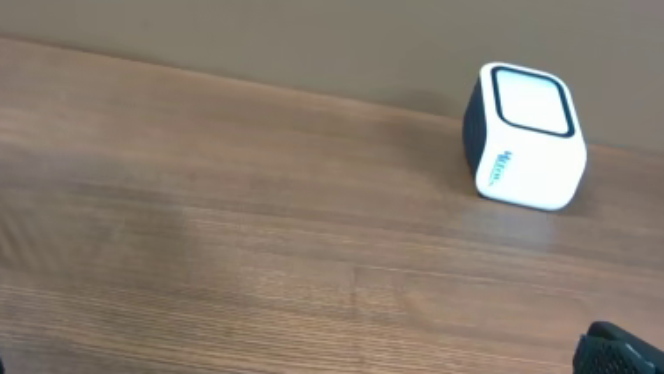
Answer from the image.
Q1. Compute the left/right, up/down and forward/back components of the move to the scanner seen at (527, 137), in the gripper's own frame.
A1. 19.8 centimetres right; 13.0 centimetres down; 37.0 centimetres forward.

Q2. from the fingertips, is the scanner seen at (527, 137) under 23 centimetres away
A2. No.

